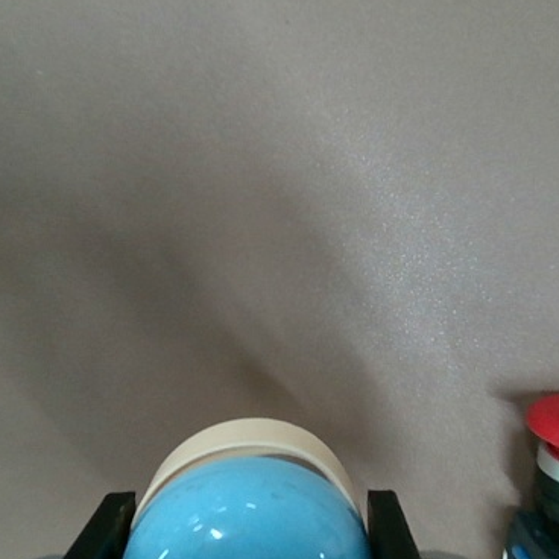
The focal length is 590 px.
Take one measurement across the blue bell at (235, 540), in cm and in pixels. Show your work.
Real span: about 5.1 cm
Endpoints: (129, 540), (366, 540)
Span in pixels = 366 - 129 = 237 px
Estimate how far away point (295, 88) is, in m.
0.168
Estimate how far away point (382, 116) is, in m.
0.169
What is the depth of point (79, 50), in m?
0.166
